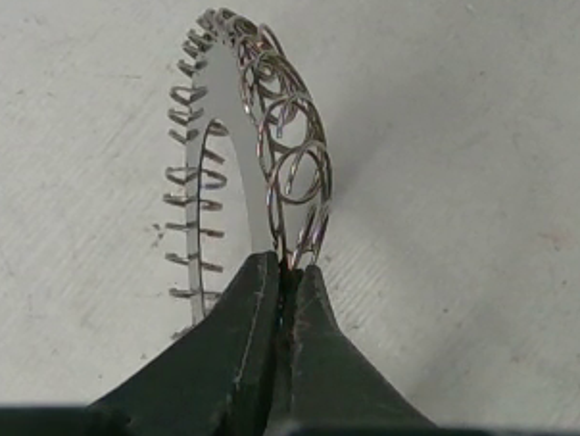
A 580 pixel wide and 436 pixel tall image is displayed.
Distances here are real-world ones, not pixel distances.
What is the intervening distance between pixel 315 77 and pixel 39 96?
5.59 inches

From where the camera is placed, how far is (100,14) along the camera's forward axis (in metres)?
0.379

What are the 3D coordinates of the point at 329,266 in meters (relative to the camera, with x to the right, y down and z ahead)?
(0.017, 0.021, 0.332)

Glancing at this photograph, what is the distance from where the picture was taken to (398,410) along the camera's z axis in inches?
3.15

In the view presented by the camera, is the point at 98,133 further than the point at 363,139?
Yes

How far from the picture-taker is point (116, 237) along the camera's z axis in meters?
0.359

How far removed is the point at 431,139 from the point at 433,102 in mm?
17

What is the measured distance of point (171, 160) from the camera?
0.358m

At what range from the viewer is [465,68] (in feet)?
1.086

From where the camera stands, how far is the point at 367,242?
1.081ft

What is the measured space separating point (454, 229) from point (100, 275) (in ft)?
0.539

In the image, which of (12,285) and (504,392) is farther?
(12,285)

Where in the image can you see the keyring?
(269,135)

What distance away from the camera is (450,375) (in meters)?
0.313

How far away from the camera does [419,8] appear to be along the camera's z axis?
340mm

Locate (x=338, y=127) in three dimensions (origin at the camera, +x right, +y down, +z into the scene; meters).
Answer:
(0.022, -0.041, 0.340)

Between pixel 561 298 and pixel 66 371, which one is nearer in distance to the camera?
pixel 561 298

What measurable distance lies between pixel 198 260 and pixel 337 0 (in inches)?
5.36
